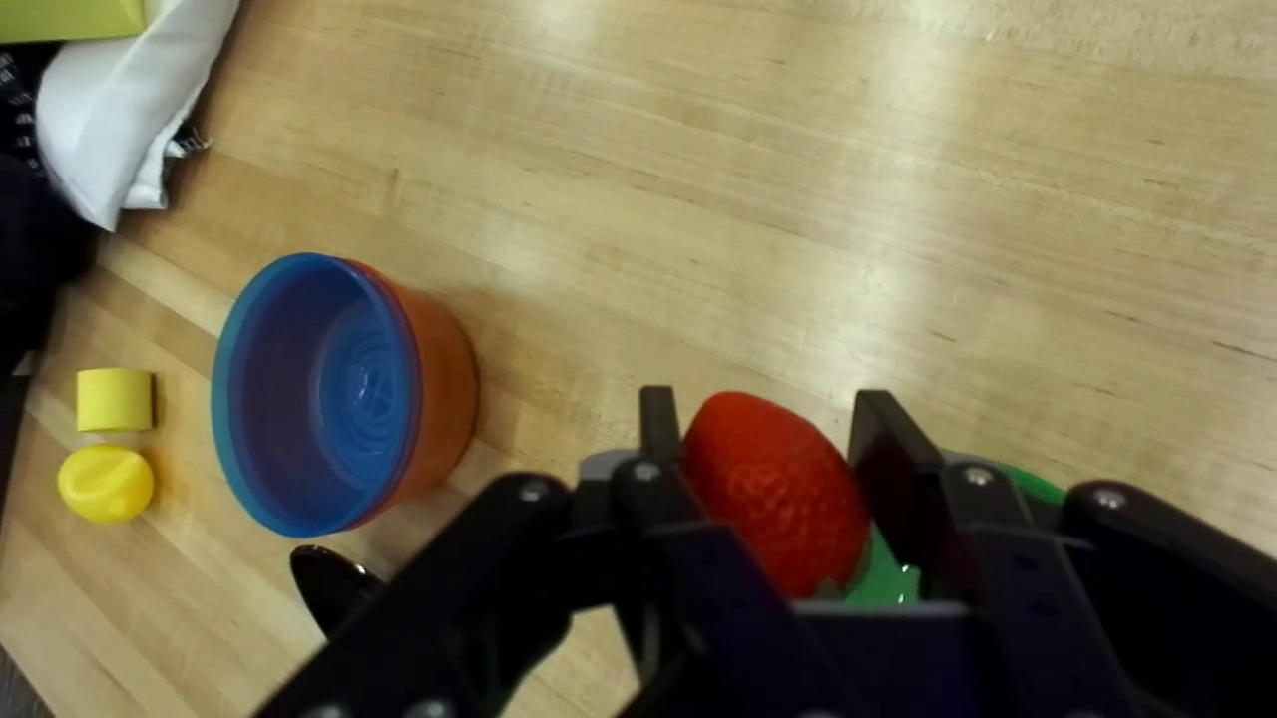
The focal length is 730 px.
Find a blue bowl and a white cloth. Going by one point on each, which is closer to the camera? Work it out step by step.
Blue bowl: pixel (228, 399), depth ≈ 33.5 cm
White cloth: pixel (121, 111), depth ≈ 42.2 cm
Compare the depths: 33.5 < 42.2
Closer to the camera: blue bowl
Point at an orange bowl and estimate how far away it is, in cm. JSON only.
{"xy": [448, 384], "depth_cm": 30.9}
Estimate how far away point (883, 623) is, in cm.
9.2
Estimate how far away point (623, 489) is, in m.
0.119
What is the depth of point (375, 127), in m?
0.379
